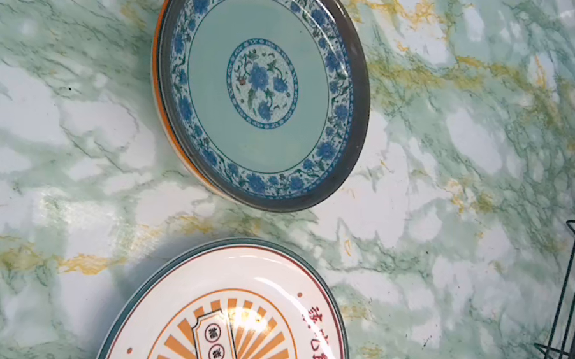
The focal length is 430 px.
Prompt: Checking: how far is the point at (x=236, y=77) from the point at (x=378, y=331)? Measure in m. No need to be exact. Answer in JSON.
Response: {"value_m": 0.23}

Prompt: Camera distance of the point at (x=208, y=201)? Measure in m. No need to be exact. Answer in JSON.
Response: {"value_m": 0.28}

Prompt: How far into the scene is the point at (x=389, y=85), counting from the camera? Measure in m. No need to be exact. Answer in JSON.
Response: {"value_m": 0.37}

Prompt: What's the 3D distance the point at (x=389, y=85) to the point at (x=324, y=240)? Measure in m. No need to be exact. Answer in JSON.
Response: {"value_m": 0.14}

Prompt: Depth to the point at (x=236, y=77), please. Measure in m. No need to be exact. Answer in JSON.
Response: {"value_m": 0.26}

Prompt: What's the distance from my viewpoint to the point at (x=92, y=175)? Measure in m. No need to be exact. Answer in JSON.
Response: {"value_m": 0.24}

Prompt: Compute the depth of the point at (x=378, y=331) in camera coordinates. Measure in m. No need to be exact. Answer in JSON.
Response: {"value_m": 0.36}

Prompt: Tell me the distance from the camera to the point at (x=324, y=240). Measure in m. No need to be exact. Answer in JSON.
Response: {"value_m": 0.33}

